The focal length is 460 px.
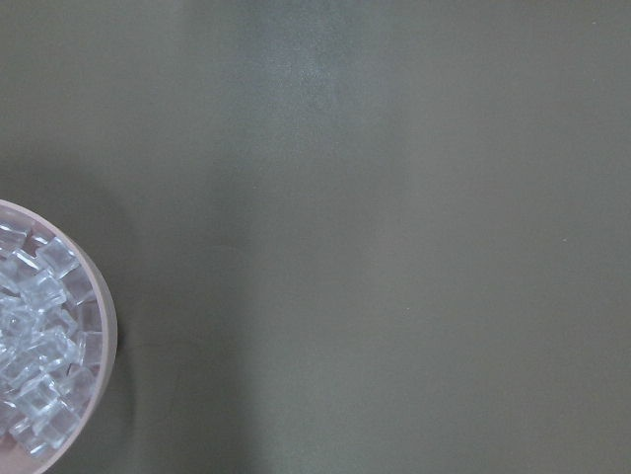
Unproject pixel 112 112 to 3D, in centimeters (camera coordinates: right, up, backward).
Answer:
(-18.2, 11.0, -40.8)

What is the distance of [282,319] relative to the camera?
399mm

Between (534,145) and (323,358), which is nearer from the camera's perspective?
(323,358)

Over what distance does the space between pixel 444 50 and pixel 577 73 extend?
13.2cm

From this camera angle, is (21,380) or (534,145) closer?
(21,380)

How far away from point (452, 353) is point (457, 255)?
87mm

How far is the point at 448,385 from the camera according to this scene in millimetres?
403

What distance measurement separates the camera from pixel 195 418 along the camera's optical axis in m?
0.387

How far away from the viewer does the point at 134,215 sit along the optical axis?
0.400m

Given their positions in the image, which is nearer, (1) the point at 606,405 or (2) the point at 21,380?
(2) the point at 21,380

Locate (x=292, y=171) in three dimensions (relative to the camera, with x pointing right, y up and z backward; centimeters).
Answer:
(-2.2, 5.8, -41.3)

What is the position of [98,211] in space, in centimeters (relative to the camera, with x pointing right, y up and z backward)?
(-19.1, 2.1, -39.9)

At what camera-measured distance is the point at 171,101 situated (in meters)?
0.412

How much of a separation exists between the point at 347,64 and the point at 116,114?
21.5 cm

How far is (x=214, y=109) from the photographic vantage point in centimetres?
41.4

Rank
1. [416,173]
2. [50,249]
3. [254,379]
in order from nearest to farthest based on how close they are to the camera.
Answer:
[50,249]
[254,379]
[416,173]

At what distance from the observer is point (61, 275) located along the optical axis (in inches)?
12.73

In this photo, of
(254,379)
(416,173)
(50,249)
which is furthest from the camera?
(416,173)

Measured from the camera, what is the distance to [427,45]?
43.2 cm

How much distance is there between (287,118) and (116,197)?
0.549 feet

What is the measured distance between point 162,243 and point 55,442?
0.548 ft

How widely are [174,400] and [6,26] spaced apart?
36.7 cm

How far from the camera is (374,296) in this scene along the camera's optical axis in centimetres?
40.6
